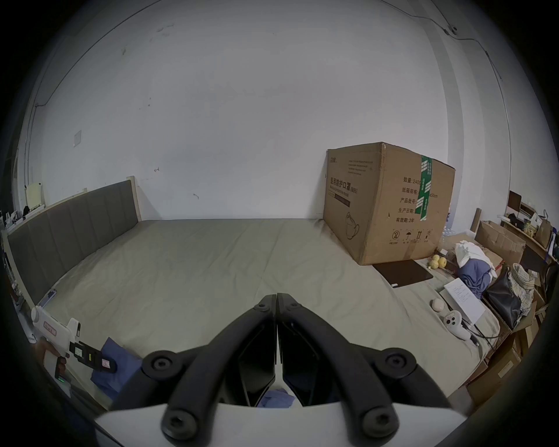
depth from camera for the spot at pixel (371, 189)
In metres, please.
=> Depth: 0.563 metres.
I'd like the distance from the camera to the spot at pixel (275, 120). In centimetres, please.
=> Roughly 94.5 centimetres.
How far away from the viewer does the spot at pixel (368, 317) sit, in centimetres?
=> The camera is 38.2 centimetres from the spot at pixel (368, 317).
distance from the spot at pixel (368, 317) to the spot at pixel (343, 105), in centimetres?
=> approx 122.9 centimetres
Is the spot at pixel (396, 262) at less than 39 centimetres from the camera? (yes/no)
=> No.
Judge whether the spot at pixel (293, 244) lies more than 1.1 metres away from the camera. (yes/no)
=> No.
